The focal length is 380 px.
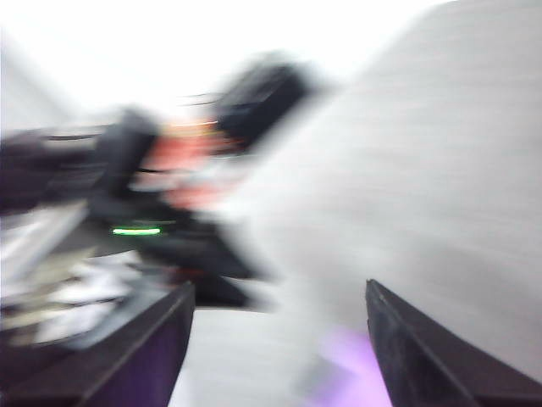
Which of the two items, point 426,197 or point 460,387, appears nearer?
point 460,387

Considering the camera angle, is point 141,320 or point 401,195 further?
point 401,195

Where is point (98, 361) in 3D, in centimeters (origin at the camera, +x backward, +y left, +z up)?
(-7.8, 3.6, -3.2)

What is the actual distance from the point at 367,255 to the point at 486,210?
0.421ft

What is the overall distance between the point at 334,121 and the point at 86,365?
2.135ft

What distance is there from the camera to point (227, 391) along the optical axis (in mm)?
436

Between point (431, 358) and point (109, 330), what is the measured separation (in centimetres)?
31.6

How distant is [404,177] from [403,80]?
9.20 inches

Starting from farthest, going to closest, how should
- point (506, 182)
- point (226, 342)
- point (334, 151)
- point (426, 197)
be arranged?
point (334, 151), point (226, 342), point (426, 197), point (506, 182)

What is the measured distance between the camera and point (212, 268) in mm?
319

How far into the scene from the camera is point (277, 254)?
53.7 cm

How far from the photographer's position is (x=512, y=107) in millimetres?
444

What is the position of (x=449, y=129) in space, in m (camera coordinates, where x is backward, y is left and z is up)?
(-0.487, -0.216, 0.092)

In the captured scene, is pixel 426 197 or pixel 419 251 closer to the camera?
pixel 419 251

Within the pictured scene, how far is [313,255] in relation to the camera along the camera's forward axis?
0.491 meters

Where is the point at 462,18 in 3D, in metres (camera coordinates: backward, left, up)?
(-0.645, -0.309, 0.308)

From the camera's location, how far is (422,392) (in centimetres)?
8.5

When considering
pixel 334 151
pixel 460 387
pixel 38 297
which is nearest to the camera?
pixel 460 387

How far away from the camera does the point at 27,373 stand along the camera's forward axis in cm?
27.0

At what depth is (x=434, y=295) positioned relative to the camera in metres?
0.349

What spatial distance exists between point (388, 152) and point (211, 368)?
0.367m

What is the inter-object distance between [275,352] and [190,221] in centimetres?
19.5

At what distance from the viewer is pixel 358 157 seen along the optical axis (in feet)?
1.865
